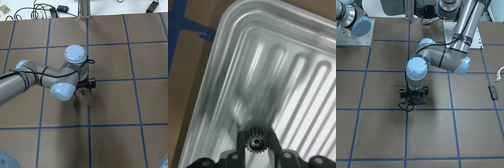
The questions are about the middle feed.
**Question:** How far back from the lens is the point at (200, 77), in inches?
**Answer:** 5 inches from the camera.

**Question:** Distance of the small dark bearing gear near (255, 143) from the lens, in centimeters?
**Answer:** Estimated at 15 centimeters.

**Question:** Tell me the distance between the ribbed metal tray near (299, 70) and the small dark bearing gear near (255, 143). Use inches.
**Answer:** Best guess: 3 inches.

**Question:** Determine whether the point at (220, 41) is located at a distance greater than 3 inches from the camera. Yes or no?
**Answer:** Yes.

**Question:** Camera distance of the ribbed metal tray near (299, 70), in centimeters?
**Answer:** Its depth is about 14 centimeters.

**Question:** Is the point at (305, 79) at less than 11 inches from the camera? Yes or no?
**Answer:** Yes.

